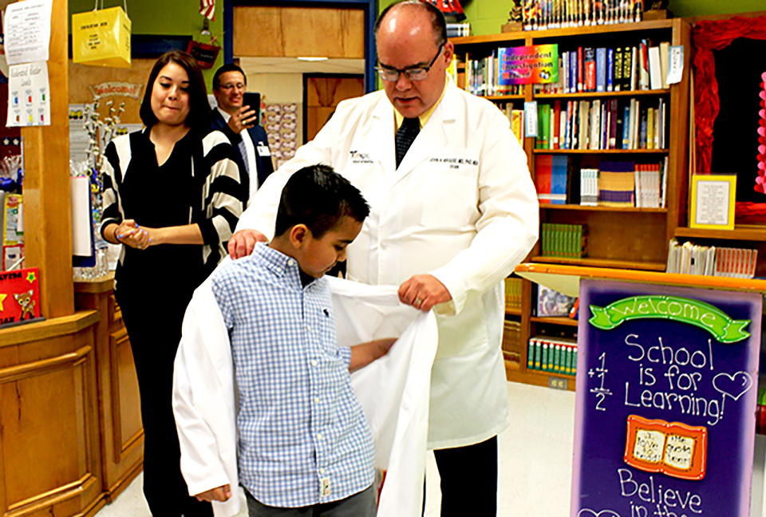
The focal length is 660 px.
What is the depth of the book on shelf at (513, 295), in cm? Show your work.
Opposite edges: (513, 277), (513, 309)
Physical size: about 21.6 cm
Size in the image = 309 - 277 = 32 px
Depth = focal length * physical size / size in the image = 660 * 21.6 / 32 = 445.5 cm
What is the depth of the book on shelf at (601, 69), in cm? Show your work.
Opposite edges: (601, 47), (601, 91)
Physical size: about 26.6 cm
Size in the image = 91 - 47 = 44 px
Depth = focal length * physical size / size in the image = 660 * 26.6 / 44 = 399.0 cm
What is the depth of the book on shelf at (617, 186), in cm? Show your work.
Opposite edges: (616, 161), (616, 206)
Physical size: about 27.2 cm
Size in the image = 206 - 161 = 45 px
Depth = focal length * physical size / size in the image = 660 * 27.2 / 45 = 398.9 cm
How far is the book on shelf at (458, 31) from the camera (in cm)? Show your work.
Opposite edges: (446, 30), (470, 29)
Physical size: about 15.7 cm
Size in the image = sqrt((470 - 446)^2 + (30 - 29)^2) = 24 px
Depth = focal length * physical size / size in the image = 660 * 15.7 / 24 = 431.8 cm
